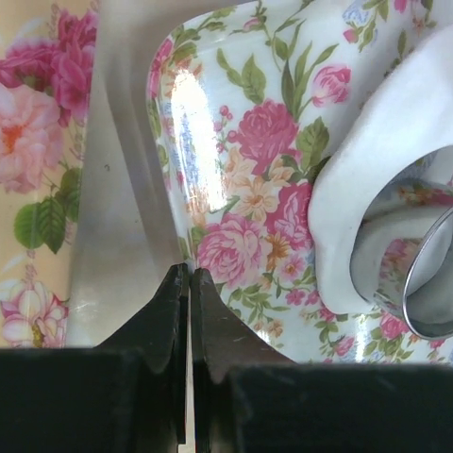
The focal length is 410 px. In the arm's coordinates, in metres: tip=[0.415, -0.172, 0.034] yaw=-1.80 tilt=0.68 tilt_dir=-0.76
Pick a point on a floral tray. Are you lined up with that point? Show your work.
Floral tray: at (269, 68)
Spot straight below the gripper: (178, 269)
Gap right in the image: about 0.034 m
Gap up in the image: about 0.074 m
Image right, in the arm's axes = (cos(yaw), sin(yaw)) = (cos(-1.80), sin(-1.80)) = (-0.227, -0.974)
Image up, in the arm's axes = (-sin(yaw), cos(yaw)) = (0.974, -0.227)
Move = gap right * image right + gap up * image up = 0.034 * (-0.227, -0.974) + 0.074 * (0.974, -0.227) = (0.064, -0.050) m
New position = tip + move = (0.415, -0.172) + (0.064, -0.050) = (0.479, -0.222) m
Length of the move = sqrt(0.064^2 + (-0.050)^2) = 0.081 m
Lined up (within 0.02 m)? 0.081 >= 0.02, so no
